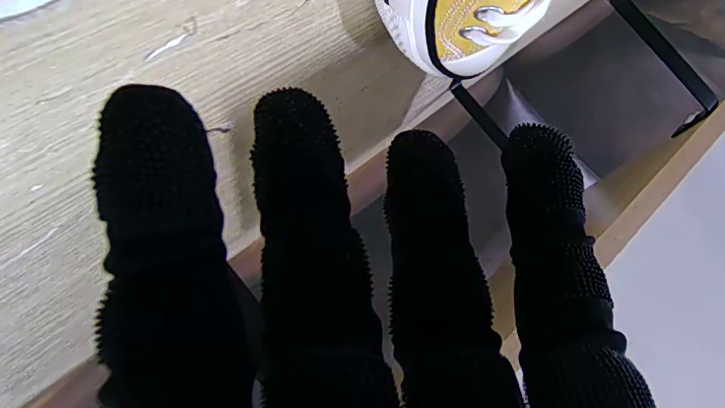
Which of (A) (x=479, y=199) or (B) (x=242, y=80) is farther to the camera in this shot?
(A) (x=479, y=199)

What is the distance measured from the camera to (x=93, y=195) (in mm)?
229

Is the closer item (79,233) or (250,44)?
(250,44)

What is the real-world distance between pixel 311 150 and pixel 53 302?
0.817 ft

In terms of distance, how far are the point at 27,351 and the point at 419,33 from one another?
280 mm

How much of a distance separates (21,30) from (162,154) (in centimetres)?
7.9

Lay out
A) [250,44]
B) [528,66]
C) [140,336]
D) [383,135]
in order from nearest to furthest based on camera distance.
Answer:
1. [140,336]
2. [250,44]
3. [383,135]
4. [528,66]

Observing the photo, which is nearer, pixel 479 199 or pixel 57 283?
pixel 57 283

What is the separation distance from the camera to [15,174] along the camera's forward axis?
0.184 meters

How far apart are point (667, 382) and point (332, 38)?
441 mm

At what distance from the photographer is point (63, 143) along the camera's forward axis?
0.185 m

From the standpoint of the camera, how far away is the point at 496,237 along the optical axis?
1.691 ft

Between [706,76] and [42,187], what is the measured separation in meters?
0.662

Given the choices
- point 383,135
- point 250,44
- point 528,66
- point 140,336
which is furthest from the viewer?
point 528,66

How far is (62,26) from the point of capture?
5.58 inches

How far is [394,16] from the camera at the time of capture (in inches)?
8.38

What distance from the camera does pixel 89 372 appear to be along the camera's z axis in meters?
0.434

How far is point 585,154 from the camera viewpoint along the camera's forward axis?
0.547 meters

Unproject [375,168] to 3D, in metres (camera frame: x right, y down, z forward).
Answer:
(0.015, -0.036, 0.520)

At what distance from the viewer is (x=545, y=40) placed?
0.576 meters

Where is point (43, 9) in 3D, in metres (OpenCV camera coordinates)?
(-0.075, -0.047, 0.134)

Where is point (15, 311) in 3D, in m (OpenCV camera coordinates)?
(-0.157, 0.048, 0.272)

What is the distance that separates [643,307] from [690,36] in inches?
13.97
